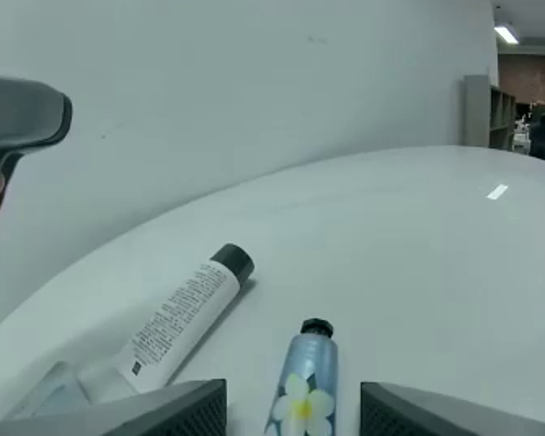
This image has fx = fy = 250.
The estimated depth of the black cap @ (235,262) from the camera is 19 cm.
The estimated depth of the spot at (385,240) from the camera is 22 cm.
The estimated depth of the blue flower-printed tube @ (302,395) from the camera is 8 cm.
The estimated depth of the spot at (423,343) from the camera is 11 cm.
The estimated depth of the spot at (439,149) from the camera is 63 cm.
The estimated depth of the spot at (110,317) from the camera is 20 cm.
